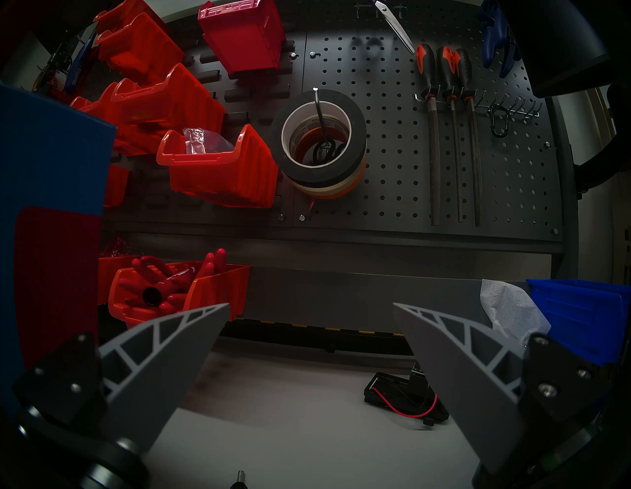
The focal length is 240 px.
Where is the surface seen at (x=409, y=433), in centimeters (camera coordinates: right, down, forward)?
(10.3, 20.0, 22.0)

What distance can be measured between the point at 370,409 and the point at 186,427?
0.675ft

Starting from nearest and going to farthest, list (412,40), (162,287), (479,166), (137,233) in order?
(162,287)
(479,166)
(412,40)
(137,233)

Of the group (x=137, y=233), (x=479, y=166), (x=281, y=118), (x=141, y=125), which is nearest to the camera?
(x=281, y=118)

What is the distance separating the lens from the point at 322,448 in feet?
0.67

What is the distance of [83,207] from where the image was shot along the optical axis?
8.4 centimetres

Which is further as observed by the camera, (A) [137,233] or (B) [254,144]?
(A) [137,233]

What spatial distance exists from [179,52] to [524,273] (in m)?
0.76

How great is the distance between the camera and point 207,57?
428mm

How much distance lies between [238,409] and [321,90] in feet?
1.24

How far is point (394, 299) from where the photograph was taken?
333 mm

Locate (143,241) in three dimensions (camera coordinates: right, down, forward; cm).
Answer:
(-32.5, -0.2, 43.4)

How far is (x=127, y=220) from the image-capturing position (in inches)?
17.26

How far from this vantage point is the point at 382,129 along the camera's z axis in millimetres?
375

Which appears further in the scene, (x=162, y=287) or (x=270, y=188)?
(x=270, y=188)

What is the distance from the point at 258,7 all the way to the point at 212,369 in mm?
524

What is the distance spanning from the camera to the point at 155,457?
0.16 meters

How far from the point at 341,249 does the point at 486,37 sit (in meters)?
0.44

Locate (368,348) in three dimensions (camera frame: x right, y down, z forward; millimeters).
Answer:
(107, 197, 435)

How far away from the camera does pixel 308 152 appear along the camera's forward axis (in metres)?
0.37

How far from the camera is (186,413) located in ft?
0.76

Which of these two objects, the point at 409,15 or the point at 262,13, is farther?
the point at 409,15

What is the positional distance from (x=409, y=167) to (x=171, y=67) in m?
0.49
